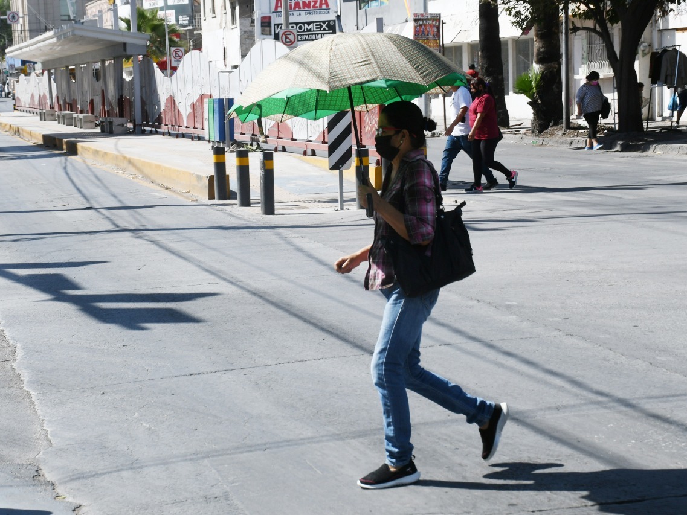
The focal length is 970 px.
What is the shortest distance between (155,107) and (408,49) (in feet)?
101

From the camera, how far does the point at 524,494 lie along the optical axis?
424 centimetres

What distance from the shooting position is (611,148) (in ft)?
75.2

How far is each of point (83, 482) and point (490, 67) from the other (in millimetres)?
25478

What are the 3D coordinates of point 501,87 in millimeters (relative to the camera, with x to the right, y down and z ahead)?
(4796, -5143, 29509)

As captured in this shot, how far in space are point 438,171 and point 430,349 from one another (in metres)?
12.6

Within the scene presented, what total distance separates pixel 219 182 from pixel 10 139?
24976mm

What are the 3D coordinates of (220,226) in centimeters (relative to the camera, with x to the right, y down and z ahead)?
(-162, -41, 1292)

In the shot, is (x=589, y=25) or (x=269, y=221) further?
(x=589, y=25)

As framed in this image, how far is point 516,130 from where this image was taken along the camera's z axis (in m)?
30.8

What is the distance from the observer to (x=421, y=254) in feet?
13.8

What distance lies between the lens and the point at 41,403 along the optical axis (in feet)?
19.1

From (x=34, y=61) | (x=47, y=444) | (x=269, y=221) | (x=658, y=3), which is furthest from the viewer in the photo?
(x=34, y=61)

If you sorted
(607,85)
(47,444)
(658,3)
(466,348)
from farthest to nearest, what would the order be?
1. (607,85)
2. (658,3)
3. (466,348)
4. (47,444)

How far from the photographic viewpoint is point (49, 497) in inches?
174

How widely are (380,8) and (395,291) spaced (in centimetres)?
4241

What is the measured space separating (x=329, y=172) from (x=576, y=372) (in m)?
13.6

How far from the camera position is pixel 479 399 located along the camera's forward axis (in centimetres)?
457

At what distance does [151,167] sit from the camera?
20.1 meters

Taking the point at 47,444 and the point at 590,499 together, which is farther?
the point at 47,444

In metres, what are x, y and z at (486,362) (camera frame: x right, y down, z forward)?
(0.92, 0.68, 6.26)

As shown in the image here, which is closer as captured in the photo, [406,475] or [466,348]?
[406,475]

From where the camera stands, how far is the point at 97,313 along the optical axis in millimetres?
8119
